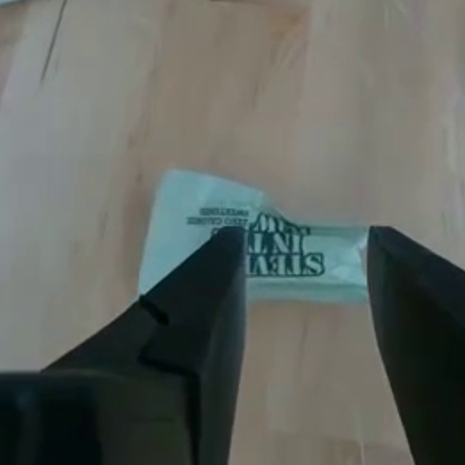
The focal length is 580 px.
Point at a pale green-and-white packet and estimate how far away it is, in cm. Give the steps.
Position in the image: (305, 257)
Edge pixels: (252, 298), (257, 190)
Apparent span = sqrt((257 - 252)^2 + (298 - 190)^2) = 108 px
Real span: about 2.9 cm
Distance = focal length * real span / apparent span = 580 * 2.9 / 108 = 15.6 cm
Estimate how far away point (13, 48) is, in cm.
18.0
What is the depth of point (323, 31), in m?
0.181
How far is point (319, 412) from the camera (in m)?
0.147
